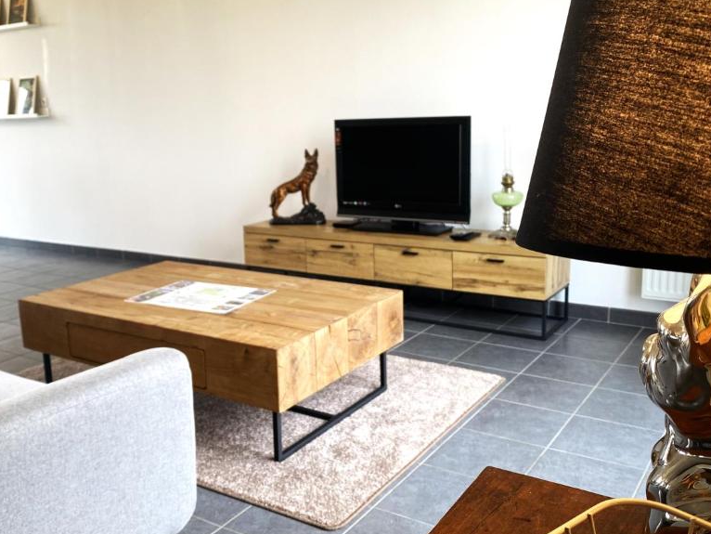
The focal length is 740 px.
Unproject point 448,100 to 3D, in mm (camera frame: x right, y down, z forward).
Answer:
(547, -979, 4373)

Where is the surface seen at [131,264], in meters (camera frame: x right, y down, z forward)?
(-1.88, -0.02, 6.09)

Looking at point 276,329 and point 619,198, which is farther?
point 276,329

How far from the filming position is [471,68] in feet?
14.0

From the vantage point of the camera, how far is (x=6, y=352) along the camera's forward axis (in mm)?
3778

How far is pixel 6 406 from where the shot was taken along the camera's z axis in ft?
4.96

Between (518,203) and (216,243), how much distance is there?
2.49m

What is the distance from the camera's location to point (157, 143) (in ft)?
18.9

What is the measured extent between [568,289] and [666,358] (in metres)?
3.66

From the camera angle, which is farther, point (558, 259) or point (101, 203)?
point (101, 203)

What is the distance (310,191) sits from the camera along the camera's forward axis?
197 inches

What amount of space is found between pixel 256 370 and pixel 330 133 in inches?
108

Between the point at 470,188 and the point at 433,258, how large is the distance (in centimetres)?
48

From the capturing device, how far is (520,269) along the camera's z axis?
382 centimetres

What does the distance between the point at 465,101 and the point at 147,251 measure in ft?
10.1

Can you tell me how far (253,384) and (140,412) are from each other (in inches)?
28.9

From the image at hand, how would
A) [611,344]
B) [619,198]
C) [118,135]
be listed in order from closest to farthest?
[619,198] < [611,344] < [118,135]

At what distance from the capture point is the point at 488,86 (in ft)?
13.9

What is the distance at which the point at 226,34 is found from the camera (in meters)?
5.21

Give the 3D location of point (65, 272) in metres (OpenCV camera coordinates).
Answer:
(-2.31, 0.04, 5.74)

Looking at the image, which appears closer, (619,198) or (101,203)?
(619,198)

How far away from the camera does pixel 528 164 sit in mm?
4197

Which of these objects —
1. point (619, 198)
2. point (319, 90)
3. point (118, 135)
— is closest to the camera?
point (619, 198)
